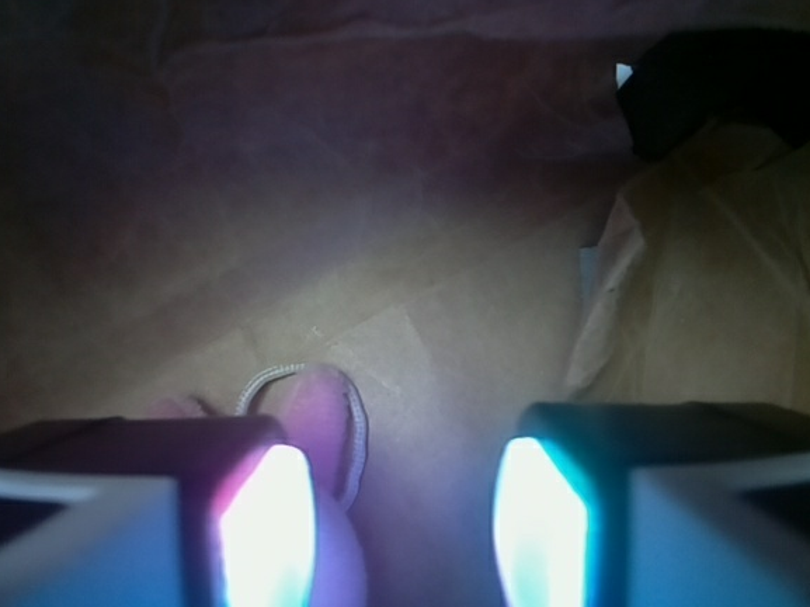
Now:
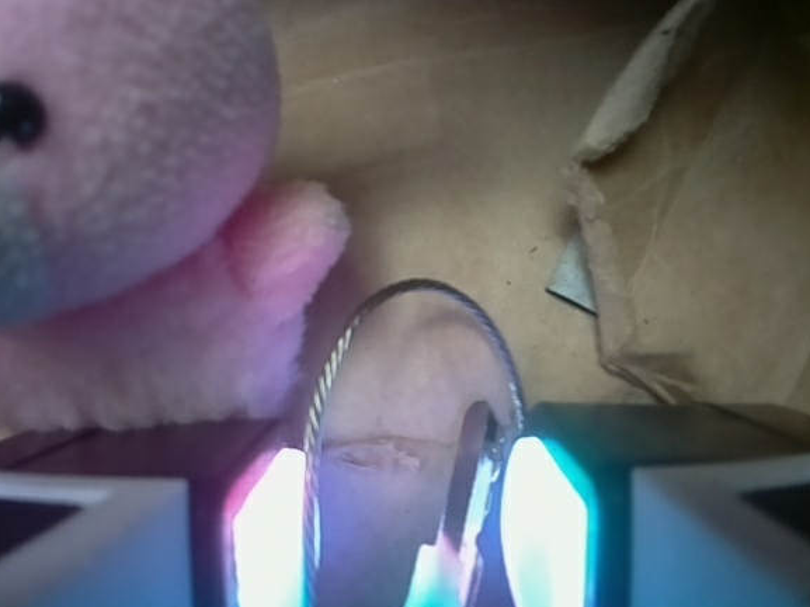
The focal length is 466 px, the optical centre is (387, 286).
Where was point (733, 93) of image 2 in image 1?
[661, 265]
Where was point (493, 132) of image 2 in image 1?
[480, 354]
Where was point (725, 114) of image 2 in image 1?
[660, 285]
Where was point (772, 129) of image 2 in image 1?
[700, 285]
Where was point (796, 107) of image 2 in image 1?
[714, 258]
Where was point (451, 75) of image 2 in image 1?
[428, 310]
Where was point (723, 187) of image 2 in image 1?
[677, 350]
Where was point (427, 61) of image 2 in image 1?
[404, 303]
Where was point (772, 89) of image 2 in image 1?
[691, 249]
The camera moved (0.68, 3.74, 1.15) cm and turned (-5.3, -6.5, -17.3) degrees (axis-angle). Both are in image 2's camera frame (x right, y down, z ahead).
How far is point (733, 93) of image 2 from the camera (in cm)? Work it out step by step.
Same point in image 1: (661, 265)
Lens distortion: too large to triangulate
Depth by eye ≈ 7.1 cm
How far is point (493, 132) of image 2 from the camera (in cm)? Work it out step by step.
Same point in image 1: (480, 354)
Lens distortion: small
Corrected for the turn = (480, 354) rotated by (5.3, 6.5, 17.3) degrees = (516, 345)
Parallax in y = 345 - 132 = 213 px
Pixels from centre = 345 - 286 = 59 px
Depth = (focal length * move down - pixels from centre * move ahead) / parallax = (466 * 3.74 - 59 * 1.15) / 213 = (1742.84 - 67.85) / 213 = 1674.99 / 213 = 7.9 cm
